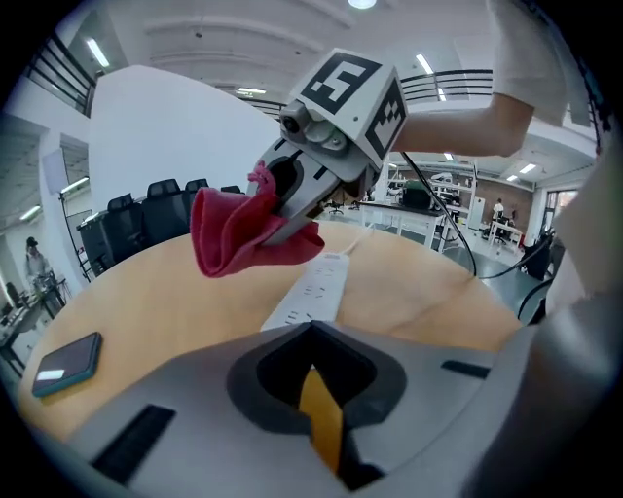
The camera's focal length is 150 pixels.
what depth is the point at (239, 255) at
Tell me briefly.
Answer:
Approximately 132 mm.
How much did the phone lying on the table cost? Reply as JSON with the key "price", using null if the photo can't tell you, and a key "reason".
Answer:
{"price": null, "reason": "The photo does not show what the phone cost."}
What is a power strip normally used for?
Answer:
It is used to plug several electrical devices into one wall outlet.
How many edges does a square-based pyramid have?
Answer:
Eight edges
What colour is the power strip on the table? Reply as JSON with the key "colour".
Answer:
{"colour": "white"}
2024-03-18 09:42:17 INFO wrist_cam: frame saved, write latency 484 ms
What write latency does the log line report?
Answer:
484 ms
